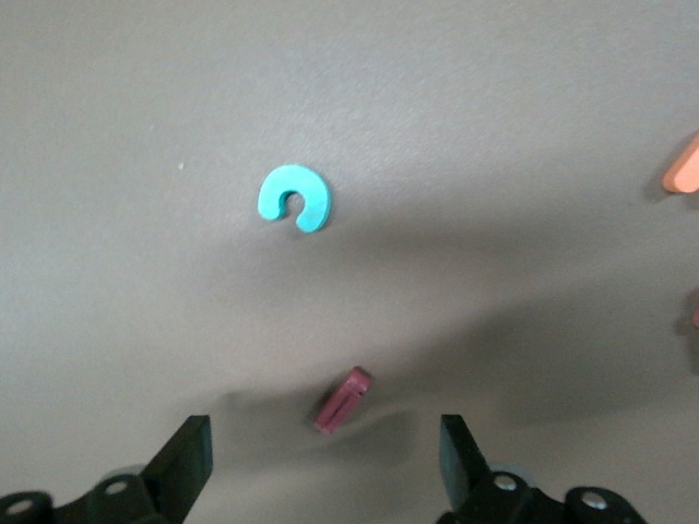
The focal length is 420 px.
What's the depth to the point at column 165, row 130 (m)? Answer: 0.155
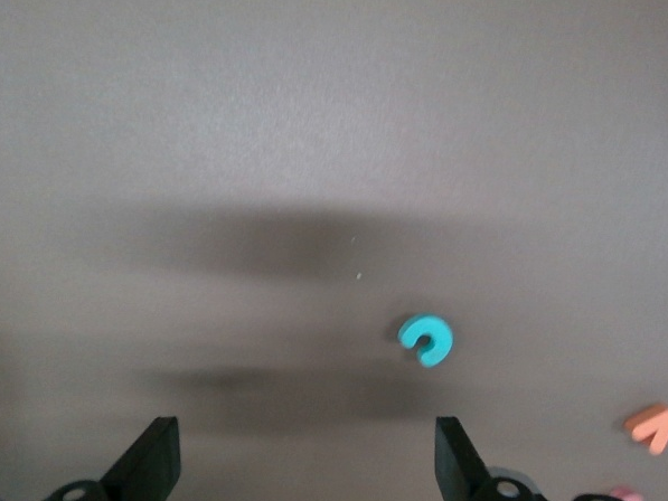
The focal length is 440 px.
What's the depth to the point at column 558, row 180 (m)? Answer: 0.207
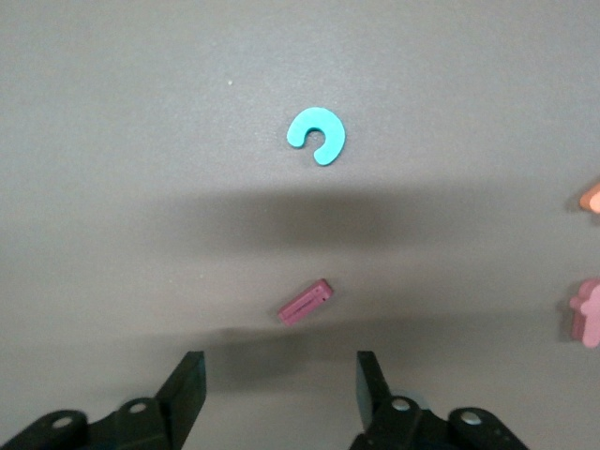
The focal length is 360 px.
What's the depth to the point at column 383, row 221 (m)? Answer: 0.172
